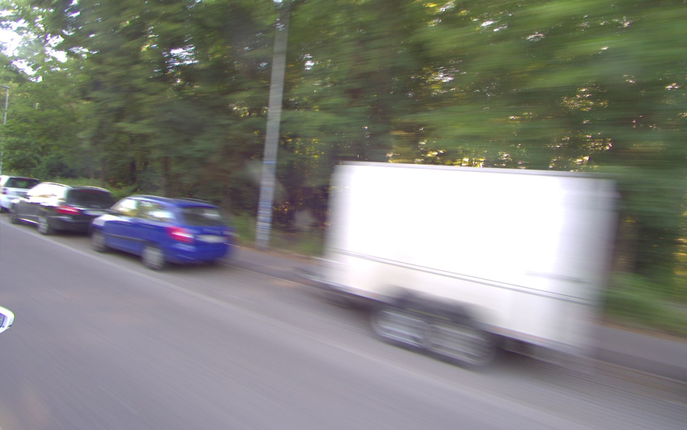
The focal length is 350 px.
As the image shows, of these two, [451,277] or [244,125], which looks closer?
[451,277]

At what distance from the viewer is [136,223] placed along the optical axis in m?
7.85

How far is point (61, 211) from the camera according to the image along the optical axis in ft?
32.1

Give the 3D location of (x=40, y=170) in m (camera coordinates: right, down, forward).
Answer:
(-21.71, -3.72, 25.20)

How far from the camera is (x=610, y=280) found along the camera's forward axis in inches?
284

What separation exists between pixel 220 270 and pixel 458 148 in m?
5.75

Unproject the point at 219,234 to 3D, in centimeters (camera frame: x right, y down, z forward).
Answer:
(-277, 21, 780)

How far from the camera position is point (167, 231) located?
285 inches

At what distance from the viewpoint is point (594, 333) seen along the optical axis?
616 cm

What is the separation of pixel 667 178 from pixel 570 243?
10.6ft

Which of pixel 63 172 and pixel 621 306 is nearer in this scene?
pixel 621 306

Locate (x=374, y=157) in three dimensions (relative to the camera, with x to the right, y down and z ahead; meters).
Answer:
(0.84, -1.82, 9.91)

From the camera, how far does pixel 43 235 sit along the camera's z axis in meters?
10.3

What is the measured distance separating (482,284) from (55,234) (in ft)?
40.7

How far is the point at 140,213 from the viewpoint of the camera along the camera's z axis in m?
7.91

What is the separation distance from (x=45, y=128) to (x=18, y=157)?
11888mm

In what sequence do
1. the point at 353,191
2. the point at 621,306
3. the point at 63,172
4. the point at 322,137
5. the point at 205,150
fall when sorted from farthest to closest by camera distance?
1. the point at 63,172
2. the point at 205,150
3. the point at 322,137
4. the point at 621,306
5. the point at 353,191

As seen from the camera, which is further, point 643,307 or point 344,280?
point 643,307

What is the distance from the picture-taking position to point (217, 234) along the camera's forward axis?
775 cm

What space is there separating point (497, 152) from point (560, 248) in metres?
2.71

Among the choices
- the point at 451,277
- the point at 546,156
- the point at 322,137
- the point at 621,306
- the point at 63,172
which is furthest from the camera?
the point at 63,172

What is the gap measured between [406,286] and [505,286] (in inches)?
49.2

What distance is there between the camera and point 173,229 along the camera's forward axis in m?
7.22
